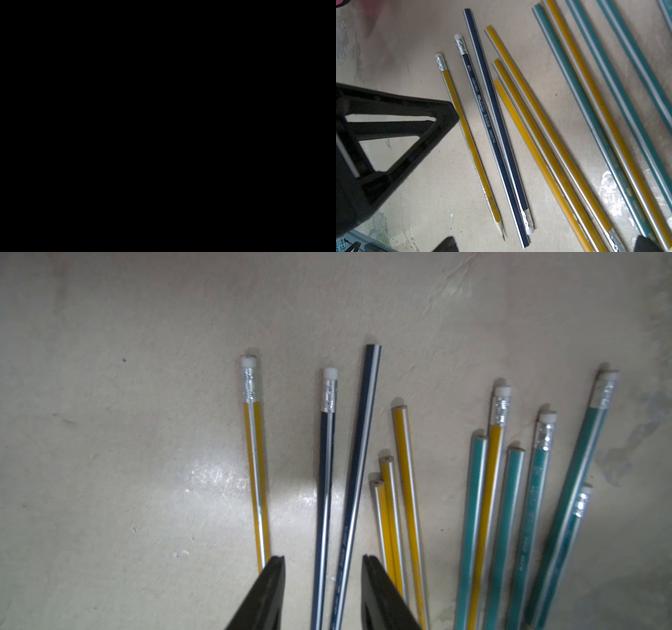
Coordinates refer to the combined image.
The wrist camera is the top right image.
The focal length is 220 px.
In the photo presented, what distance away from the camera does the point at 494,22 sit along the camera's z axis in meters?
0.186

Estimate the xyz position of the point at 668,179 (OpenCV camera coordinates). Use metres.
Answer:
(0.090, 0.028, 0.105)

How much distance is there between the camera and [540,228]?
0.592 feet

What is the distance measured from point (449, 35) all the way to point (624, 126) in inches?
7.35

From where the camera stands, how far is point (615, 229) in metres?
0.133

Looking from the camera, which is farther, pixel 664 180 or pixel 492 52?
pixel 492 52

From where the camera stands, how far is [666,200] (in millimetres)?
105

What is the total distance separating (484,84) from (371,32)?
0.834 feet

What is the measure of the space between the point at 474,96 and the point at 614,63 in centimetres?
12.7

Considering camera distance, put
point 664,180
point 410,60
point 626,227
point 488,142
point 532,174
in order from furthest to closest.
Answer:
point 410,60 > point 488,142 > point 532,174 > point 626,227 > point 664,180

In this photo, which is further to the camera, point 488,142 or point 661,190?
point 488,142

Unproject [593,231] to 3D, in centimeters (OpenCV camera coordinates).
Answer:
(6.2, 6.8, 14.1)

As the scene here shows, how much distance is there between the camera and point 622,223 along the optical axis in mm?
129

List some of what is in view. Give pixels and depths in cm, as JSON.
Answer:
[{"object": "teal pencils", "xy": [630, 111], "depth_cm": 11.3}, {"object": "yellow pencils", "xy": [544, 148], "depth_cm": 16.1}]

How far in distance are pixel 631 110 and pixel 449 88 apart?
0.176m

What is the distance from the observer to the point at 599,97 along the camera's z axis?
0.414ft

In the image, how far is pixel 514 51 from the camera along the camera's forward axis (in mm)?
175

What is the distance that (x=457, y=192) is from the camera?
262 mm
